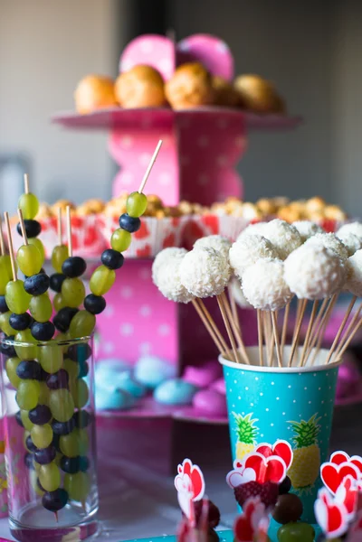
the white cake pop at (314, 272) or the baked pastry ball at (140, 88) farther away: baked pastry ball
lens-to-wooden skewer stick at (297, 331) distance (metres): 0.69
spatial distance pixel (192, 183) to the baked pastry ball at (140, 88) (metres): 0.14
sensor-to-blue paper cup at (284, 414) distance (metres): 0.71
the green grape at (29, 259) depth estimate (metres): 0.70
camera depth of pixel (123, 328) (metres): 1.00
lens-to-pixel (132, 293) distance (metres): 0.99
